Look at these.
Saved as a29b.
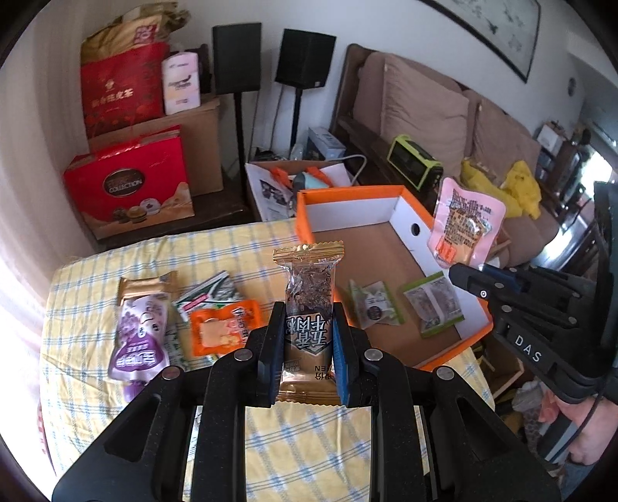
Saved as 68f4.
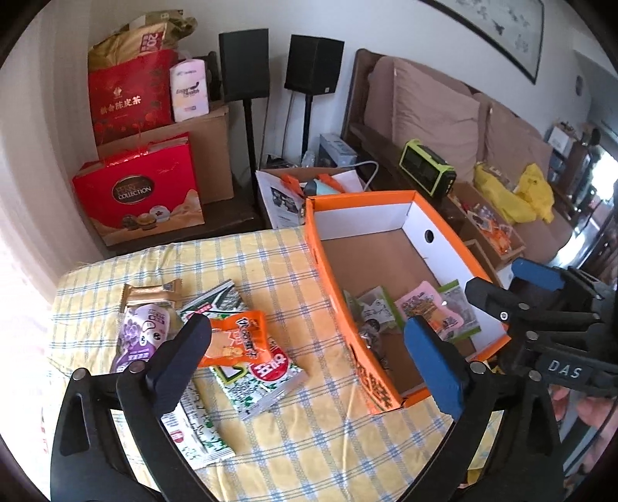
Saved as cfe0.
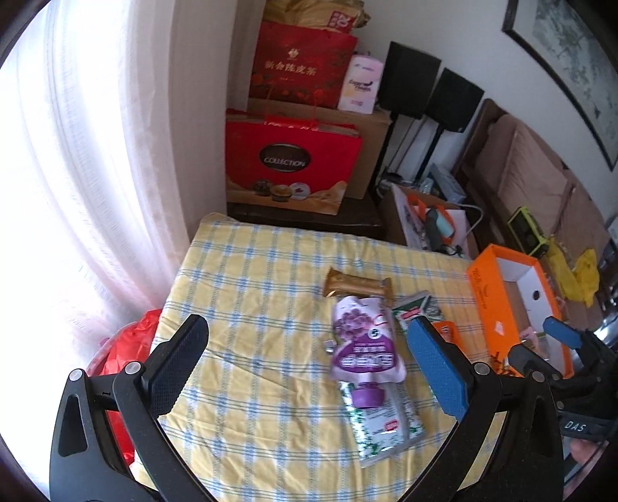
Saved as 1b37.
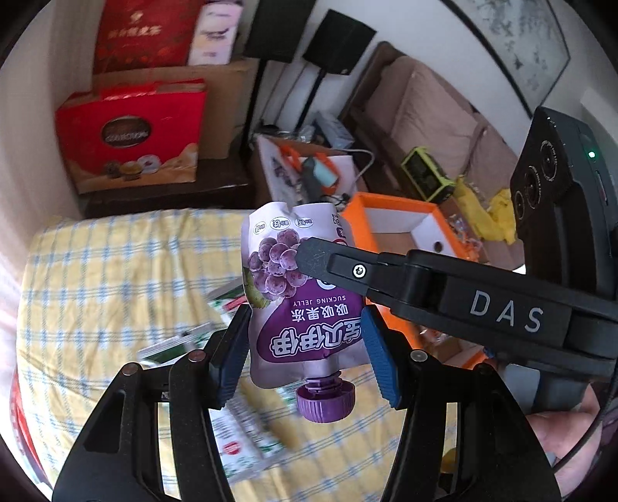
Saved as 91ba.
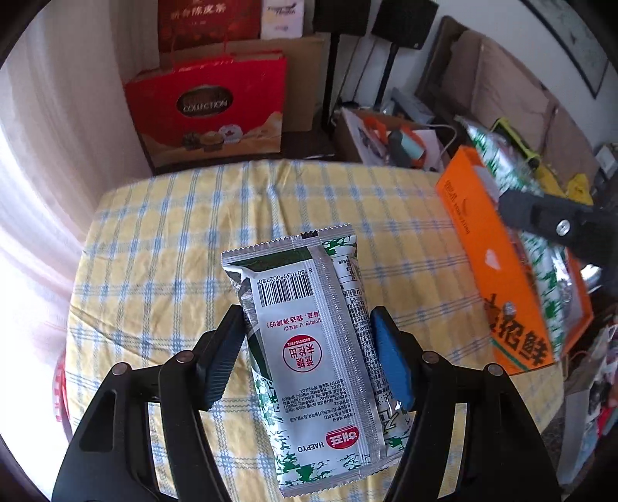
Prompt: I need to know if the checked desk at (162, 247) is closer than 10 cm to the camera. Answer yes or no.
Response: No

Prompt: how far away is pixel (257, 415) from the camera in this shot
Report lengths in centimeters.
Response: 13.3 cm.

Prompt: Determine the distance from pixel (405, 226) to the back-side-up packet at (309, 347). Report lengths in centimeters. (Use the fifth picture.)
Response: My estimate is 18.1 cm.

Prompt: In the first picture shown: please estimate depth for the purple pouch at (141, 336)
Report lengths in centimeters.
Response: Approximately 18.6 cm.

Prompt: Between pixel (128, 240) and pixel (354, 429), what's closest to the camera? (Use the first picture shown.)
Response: Should be pixel (354, 429).

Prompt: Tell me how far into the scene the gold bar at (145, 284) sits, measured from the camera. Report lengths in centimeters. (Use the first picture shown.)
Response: Approximately 23.1 cm.

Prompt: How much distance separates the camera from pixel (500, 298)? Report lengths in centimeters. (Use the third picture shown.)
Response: Looks like 24.4 cm.

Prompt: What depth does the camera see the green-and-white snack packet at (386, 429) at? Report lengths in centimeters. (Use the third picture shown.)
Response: Close to 17.0 cm.

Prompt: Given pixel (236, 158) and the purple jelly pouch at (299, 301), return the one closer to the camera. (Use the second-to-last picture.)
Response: It looks like the purple jelly pouch at (299, 301) is nearer.

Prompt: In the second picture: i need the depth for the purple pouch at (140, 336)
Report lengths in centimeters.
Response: Approximately 18.6 cm.

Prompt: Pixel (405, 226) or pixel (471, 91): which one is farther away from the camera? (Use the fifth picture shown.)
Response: I'd go with pixel (471, 91).

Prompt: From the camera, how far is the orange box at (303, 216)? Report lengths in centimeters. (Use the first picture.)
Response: I'd estimate 26.8 cm.

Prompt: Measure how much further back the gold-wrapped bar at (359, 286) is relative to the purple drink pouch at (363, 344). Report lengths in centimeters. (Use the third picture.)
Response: Approximately 5.1 cm.

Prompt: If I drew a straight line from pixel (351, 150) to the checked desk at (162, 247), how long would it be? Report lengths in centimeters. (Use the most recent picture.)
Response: Best guess: 47.1 cm.

